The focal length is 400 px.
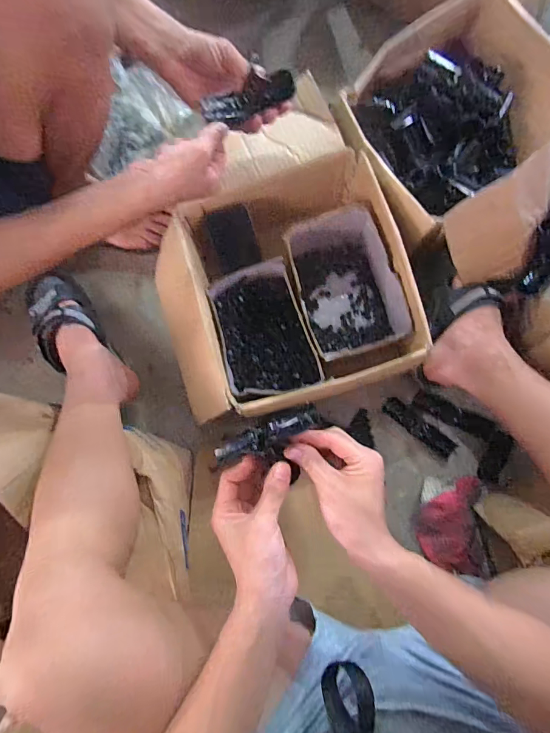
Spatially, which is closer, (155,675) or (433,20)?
(155,675)

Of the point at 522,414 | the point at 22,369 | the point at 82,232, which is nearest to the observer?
the point at 82,232

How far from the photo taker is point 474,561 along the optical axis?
0.609m

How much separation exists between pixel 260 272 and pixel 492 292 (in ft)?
1.120

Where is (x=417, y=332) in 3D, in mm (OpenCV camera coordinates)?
(202, -48, 566)

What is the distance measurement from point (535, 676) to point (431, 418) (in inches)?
14.32

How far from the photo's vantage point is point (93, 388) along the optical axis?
591mm

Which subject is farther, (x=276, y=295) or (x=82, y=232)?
(x=276, y=295)

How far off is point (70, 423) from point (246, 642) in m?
0.358

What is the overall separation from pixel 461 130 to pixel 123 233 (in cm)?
56.6

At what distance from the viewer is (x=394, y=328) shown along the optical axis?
0.647 meters

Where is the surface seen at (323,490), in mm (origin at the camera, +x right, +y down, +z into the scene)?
(47, 119, 385)

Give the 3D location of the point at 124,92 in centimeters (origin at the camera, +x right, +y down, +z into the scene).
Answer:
(-26.9, -49.1, 72.0)

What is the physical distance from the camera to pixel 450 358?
0.595m

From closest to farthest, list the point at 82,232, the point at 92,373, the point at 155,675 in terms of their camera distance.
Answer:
the point at 155,675
the point at 82,232
the point at 92,373

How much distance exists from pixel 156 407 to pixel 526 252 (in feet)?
2.035

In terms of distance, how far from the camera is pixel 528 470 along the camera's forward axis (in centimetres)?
56.3

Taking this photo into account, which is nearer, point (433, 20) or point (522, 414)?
point (522, 414)

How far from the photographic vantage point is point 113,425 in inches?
22.69

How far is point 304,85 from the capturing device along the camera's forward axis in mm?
606

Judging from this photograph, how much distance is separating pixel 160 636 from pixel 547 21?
115.9 cm

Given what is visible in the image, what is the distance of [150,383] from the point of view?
27.84 inches

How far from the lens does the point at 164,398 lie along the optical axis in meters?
0.701
